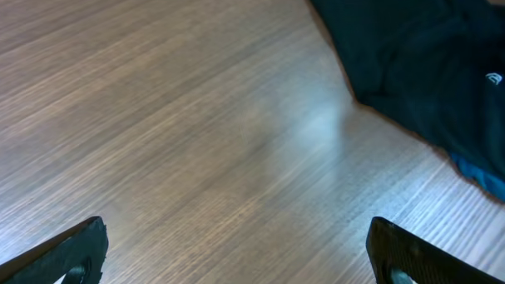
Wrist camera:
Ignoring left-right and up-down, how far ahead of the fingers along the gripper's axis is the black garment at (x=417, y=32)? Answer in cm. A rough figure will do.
34 centimeters.

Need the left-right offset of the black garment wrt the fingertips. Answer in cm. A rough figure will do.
Right 26 centimeters.

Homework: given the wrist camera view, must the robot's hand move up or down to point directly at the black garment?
Up.

